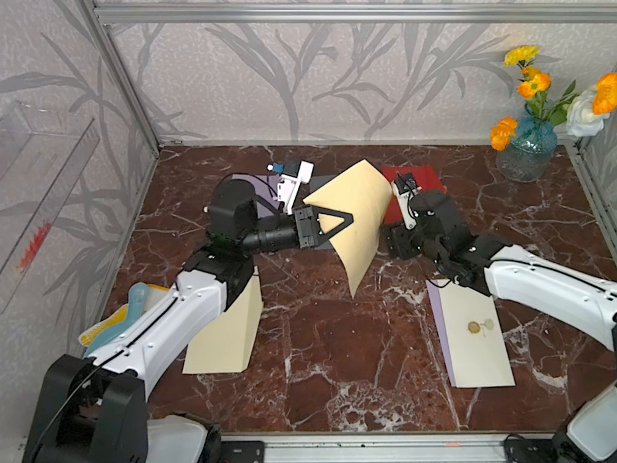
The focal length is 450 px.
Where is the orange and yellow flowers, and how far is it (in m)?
(584, 114), 0.829 m
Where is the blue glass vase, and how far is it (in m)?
(531, 155), 1.075 m
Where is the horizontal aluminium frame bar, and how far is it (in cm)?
(103, 13), 95.0 cm
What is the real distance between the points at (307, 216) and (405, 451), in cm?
45.0
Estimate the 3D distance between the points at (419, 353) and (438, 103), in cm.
62.8
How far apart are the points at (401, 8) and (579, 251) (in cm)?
67.4
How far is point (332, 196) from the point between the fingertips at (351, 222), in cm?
5.2
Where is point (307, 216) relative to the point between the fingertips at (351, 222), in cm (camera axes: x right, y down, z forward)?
-6.6, -1.4, -6.4
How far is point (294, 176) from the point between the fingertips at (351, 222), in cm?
12.0
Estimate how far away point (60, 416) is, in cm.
41.7
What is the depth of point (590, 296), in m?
0.507
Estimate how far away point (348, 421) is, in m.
0.798
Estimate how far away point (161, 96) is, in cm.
114.9
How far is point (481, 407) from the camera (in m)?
0.814
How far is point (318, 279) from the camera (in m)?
0.976
